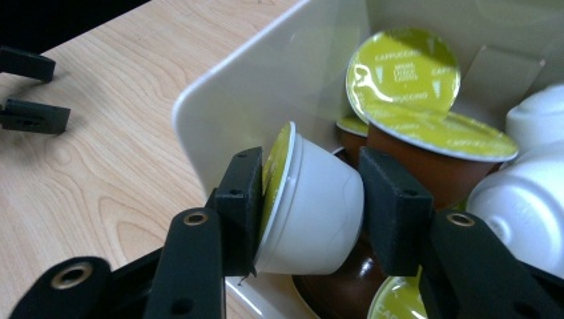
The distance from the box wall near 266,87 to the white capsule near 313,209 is 53 mm.
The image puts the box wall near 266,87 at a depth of 110 mm.
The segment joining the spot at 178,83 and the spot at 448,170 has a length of 253 mm.
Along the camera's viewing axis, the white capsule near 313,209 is 79 mm out.
